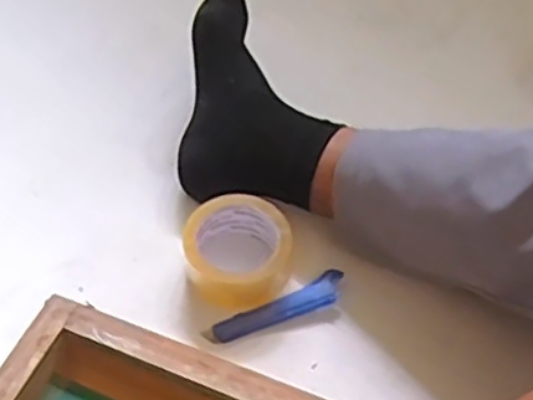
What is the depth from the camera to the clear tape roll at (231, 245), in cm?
70.2
